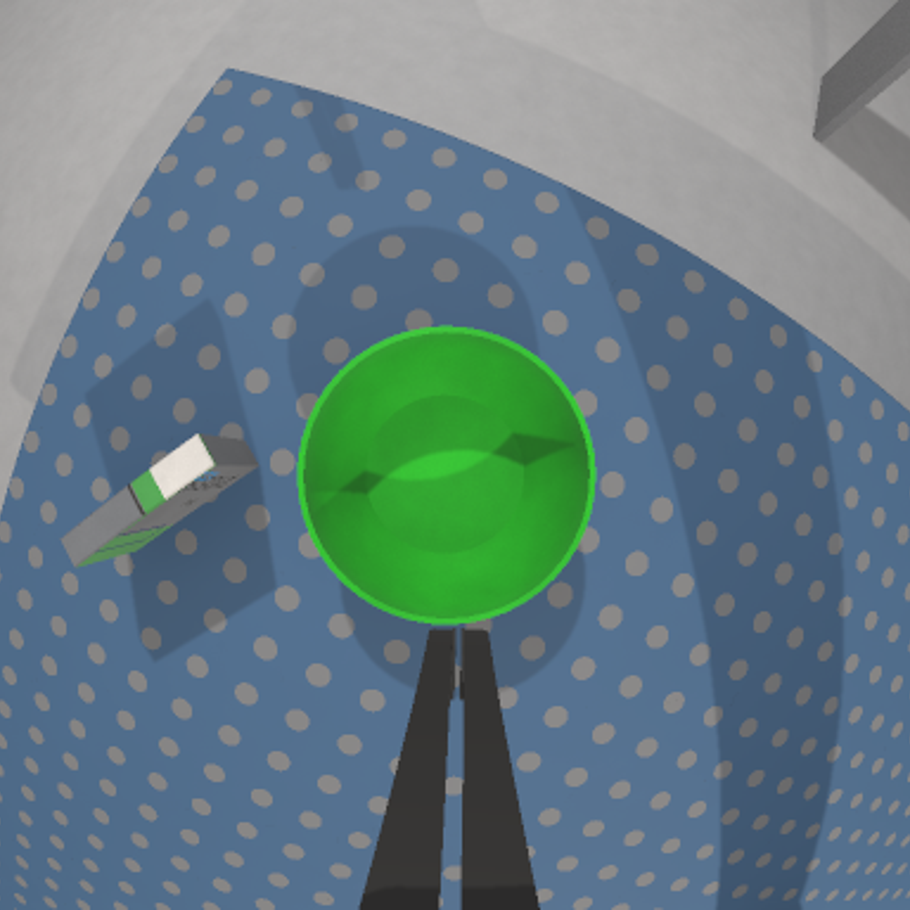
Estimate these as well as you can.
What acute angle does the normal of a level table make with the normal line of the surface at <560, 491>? About 66 deg
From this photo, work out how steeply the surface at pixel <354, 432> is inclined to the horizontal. About 58 deg
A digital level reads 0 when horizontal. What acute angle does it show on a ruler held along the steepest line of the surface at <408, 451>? About 0 deg
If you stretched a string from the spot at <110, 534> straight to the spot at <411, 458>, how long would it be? About 134 mm
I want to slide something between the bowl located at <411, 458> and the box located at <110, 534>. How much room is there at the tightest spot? About 31 mm
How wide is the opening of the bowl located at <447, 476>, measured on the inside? About 107 mm
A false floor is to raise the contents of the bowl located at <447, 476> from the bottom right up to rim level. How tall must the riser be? About 42 mm
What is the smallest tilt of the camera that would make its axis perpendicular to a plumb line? About 87 deg
